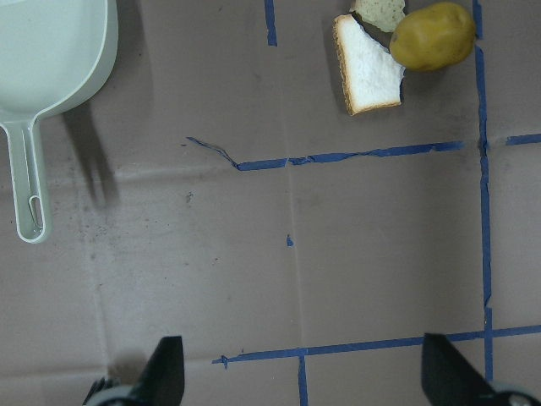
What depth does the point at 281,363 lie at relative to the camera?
0.50m

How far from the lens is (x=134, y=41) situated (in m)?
0.45

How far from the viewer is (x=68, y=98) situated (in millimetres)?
400

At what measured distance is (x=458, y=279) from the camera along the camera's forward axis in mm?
487

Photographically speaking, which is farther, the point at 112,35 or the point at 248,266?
the point at 248,266

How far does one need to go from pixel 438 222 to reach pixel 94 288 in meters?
0.43

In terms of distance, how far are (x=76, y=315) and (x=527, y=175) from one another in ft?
1.90

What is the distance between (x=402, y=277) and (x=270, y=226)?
6.92 inches

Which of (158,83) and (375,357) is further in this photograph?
(375,357)

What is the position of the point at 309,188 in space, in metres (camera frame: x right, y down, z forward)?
(0.045, -0.018, 0.473)

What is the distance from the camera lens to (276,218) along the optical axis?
0.48 metres

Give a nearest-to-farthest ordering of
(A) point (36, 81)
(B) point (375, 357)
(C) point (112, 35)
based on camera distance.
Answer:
1. (C) point (112, 35)
2. (A) point (36, 81)
3. (B) point (375, 357)

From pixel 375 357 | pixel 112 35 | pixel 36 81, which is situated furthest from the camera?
pixel 375 357

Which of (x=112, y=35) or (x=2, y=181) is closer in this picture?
(x=112, y=35)

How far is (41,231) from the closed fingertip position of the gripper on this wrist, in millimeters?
327

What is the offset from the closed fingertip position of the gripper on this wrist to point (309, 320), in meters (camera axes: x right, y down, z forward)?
(0.035, 0.089, 0.332)

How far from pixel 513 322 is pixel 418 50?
1.166 feet

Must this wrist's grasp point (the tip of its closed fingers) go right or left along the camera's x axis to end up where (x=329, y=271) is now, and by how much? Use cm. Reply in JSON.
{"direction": "right", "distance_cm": 5.9}

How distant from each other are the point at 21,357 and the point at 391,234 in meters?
0.49

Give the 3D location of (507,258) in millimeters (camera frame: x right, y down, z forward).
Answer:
(290, 68, 483)

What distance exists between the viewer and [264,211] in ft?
1.56

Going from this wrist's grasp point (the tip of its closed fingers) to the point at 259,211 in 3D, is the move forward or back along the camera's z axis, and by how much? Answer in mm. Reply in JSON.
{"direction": "forward", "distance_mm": 316}

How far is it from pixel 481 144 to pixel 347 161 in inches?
6.29

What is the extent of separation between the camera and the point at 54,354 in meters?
0.50

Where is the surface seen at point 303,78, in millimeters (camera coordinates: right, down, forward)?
(37, -145, 458)

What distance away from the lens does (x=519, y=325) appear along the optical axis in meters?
0.49

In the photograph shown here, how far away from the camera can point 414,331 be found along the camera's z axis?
0.49m
